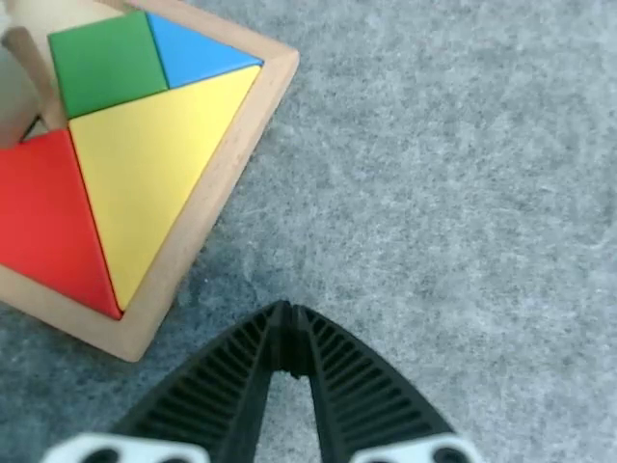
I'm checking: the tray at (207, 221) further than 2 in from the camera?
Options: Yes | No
Yes
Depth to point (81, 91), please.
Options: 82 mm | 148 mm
148 mm
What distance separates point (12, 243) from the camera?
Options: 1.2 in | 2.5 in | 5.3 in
5.3 in
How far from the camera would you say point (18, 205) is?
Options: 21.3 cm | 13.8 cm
13.8 cm
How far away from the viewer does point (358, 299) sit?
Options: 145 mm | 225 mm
145 mm
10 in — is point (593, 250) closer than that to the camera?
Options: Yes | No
Yes
